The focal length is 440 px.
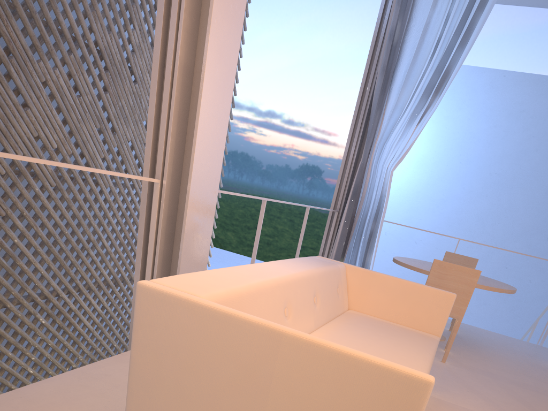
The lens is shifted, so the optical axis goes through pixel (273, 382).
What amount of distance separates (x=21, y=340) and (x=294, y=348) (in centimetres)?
289

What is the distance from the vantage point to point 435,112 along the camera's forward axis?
7.69 metres

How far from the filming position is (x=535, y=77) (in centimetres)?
703

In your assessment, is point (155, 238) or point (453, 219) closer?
point (155, 238)

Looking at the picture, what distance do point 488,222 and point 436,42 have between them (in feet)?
20.6

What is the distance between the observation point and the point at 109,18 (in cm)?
274

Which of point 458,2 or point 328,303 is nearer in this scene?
point 328,303

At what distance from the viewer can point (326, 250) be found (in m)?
2.93

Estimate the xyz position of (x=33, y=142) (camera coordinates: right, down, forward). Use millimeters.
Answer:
(-1361, -1364, 2497)

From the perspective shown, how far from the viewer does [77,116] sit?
274 centimetres

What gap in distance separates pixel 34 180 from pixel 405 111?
7.34ft

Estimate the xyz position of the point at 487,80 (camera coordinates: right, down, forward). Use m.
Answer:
(3.53, -4.99, 7.28)

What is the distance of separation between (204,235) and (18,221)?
1.84 m

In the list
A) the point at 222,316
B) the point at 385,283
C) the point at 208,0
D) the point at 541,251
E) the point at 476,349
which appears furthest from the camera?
the point at 541,251

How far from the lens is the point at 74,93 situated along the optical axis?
2.66 m

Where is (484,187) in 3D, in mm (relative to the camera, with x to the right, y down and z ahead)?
(3688, -3432, 7730)

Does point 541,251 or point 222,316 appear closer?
point 222,316

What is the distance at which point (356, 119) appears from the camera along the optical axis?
2.65 meters

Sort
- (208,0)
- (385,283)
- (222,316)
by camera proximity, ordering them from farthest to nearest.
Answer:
(385,283), (208,0), (222,316)

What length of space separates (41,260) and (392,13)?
248 cm

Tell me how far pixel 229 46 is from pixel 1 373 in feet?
8.32

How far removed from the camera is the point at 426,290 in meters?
1.45

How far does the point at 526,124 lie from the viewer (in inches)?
286
